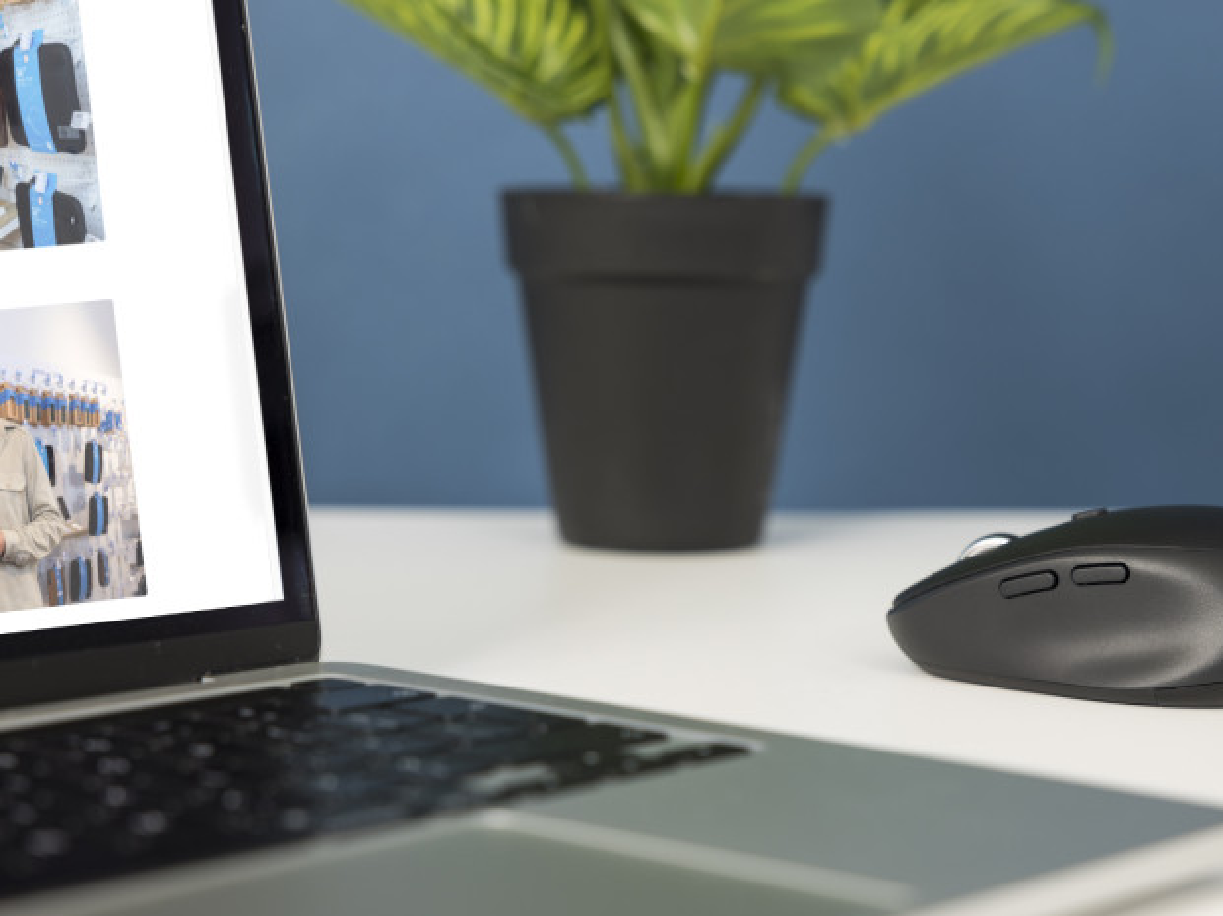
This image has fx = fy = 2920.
**how wide the dark gray plant pot at pixel [662, 357] is? I need it in cm. Round it. Return JSON.**
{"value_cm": 11}

**Which is nearer in depth, the black computer mouse at pixel [1145, 609] or the dark gray plant pot at pixel [662, 357]? Return JSON.**
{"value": "black computer mouse"}

**How far from the camera would you say the plant stem at pixel [641, 101] is? I need it in cm. Round it. Return JSON.**
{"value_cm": 90}

